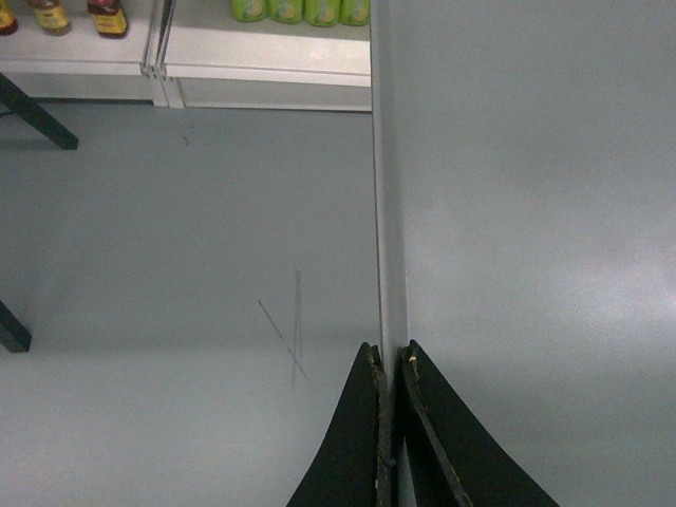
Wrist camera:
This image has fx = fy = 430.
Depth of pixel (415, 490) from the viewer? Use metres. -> 0.084 metres
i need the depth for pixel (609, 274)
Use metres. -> 0.117 metres
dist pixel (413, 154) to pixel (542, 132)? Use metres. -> 0.042 metres
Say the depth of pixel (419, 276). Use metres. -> 0.114 metres
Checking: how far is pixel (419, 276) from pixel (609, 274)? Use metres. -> 0.053 metres
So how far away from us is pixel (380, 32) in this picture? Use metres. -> 0.130 metres
